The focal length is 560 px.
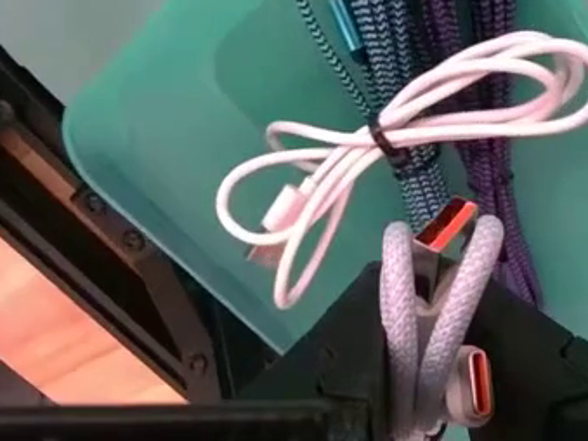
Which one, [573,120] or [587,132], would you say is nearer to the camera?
[573,120]

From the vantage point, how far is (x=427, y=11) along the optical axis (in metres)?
0.152

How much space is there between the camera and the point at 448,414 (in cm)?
8.4

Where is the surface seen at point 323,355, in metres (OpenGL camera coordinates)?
(0.004, -0.016, -0.069)

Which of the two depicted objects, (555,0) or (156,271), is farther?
(156,271)

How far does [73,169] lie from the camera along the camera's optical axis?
0.232 metres

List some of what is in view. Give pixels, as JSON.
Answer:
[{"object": "whitish cable", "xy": [411, 330]}, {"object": "purple braided cable", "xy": [481, 11]}, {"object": "teal-black braided cable", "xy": [366, 30]}, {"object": "white coiled USB-C cable", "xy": [420, 132]}]

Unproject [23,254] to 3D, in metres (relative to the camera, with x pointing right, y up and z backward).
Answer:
(-0.118, -0.014, -0.268)

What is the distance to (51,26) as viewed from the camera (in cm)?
21.6

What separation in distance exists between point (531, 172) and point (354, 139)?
0.250ft

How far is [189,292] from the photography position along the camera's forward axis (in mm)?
228

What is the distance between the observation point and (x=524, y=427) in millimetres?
66

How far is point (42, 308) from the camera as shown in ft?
1.036

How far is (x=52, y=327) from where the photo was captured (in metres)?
0.322

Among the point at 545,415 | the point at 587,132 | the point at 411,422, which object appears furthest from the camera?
the point at 587,132

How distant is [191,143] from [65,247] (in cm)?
8.3

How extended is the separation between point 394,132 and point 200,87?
0.292 ft

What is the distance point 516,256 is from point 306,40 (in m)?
0.104
